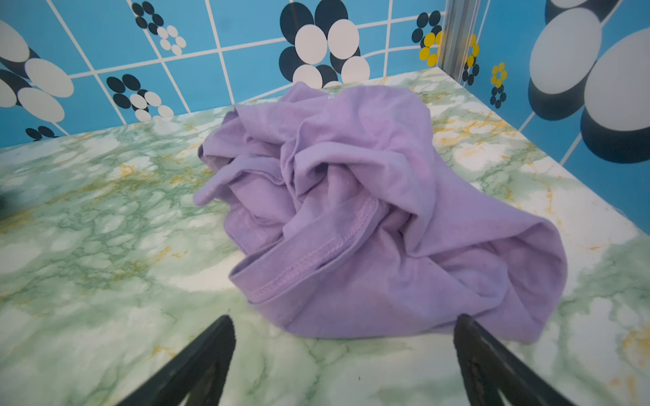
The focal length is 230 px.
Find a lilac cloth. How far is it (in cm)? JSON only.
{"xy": [380, 248], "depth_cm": 13.9}
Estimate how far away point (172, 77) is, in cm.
39.2
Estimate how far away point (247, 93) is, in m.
0.425
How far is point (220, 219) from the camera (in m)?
0.219
